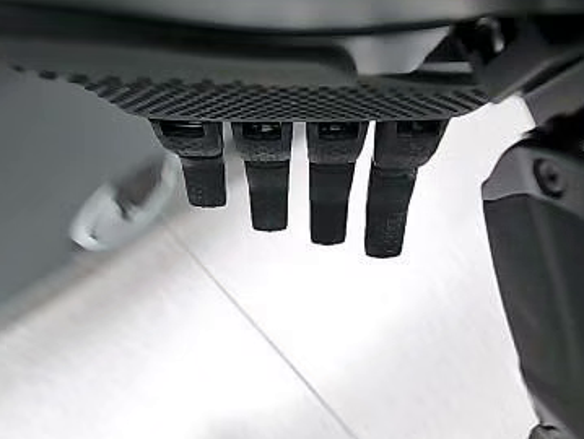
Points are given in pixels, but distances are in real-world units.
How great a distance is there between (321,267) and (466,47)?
0.592 m

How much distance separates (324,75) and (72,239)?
46.9 cm

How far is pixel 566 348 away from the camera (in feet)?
0.237

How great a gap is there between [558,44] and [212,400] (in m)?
0.556

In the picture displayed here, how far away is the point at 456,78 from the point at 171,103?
4.9 centimetres

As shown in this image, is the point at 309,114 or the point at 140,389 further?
the point at 140,389

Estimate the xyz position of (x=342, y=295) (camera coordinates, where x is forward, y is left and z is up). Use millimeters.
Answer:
(641, -67, -100)

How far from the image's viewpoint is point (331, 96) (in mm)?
85

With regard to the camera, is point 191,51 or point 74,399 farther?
point 74,399

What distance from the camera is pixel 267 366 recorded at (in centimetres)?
57.9

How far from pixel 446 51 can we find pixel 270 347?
551mm

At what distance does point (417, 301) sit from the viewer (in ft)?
2.147

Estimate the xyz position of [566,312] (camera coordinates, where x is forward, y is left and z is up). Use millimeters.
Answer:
(70, -40, -14)

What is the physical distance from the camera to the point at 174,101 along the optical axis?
3.56 inches

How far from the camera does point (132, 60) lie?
0.063 m

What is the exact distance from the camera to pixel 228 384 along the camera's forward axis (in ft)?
1.842

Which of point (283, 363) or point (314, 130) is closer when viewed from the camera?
point (314, 130)

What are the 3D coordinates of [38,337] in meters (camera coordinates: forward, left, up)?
(0.545, 0.287, -0.134)

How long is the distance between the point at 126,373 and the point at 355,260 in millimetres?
325

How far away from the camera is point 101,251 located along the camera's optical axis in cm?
54.1

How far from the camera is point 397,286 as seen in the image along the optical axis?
0.660 meters

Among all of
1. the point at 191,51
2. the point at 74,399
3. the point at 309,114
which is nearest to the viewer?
the point at 191,51

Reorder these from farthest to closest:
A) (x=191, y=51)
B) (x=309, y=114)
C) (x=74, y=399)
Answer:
1. (x=74, y=399)
2. (x=309, y=114)
3. (x=191, y=51)
